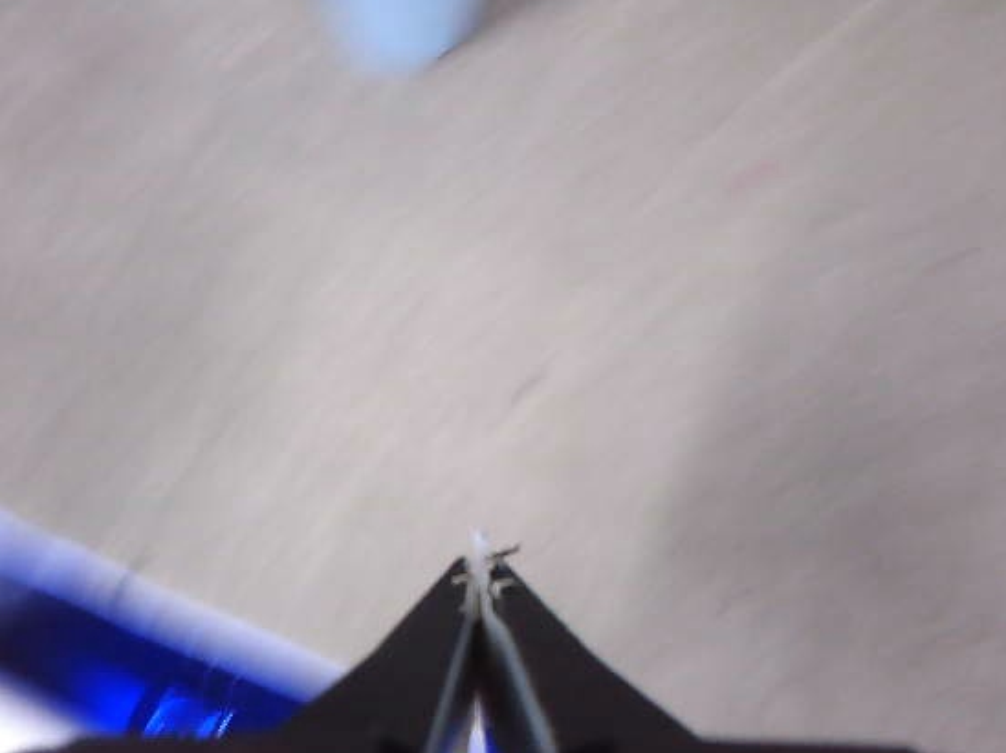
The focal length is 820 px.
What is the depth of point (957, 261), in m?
0.349
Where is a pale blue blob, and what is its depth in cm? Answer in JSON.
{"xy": [398, 21], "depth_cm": 32.5}
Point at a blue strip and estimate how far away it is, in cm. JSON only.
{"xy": [83, 653], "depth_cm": 29.8}
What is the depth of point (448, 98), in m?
0.360
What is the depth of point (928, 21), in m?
0.377
